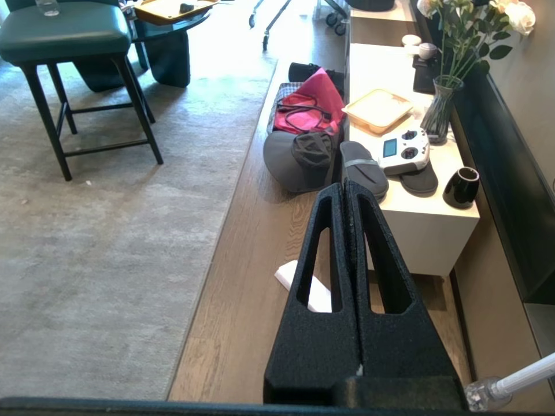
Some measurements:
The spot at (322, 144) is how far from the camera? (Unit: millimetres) 1516 mm
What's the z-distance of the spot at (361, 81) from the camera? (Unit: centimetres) 153.3 cm
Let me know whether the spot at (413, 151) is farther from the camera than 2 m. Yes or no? no
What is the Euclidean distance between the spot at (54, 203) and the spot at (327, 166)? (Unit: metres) 1.137 m
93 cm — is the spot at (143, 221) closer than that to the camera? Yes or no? no
